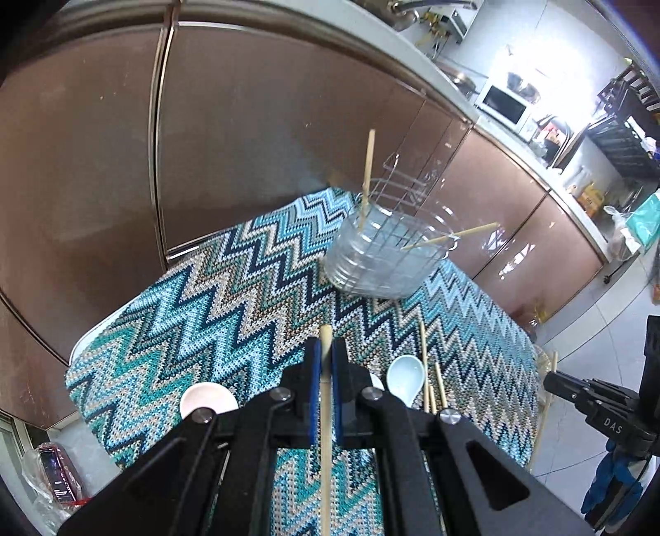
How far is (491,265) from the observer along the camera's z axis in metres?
1.032

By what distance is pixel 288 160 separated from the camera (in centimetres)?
36.0

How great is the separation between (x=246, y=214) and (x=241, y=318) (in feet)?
0.666

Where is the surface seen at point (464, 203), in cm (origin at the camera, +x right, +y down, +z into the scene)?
(64.3, -34.4, 102.3)

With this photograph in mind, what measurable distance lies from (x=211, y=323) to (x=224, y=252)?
97mm

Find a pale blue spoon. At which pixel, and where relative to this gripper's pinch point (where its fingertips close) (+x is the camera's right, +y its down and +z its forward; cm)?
[406, 375], offset (9.0, 7.5, 12.8)

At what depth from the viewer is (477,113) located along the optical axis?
2.411 ft

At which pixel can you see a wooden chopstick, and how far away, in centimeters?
[326, 412], 11.6 centimeters

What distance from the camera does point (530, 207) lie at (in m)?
0.799

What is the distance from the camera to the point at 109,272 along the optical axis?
0.801 ft

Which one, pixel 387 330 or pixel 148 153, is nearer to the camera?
pixel 148 153

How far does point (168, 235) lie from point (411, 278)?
1.078 ft

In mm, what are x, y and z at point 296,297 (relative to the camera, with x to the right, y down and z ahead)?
(-35, 23, 296)

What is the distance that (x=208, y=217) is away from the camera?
0.329m

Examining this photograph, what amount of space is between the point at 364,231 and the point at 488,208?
1.010m

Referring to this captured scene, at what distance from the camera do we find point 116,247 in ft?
0.760

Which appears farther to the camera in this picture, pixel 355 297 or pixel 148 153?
pixel 355 297

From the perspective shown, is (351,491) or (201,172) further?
(201,172)

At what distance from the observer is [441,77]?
408 mm

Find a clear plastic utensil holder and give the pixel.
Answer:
(382, 252)
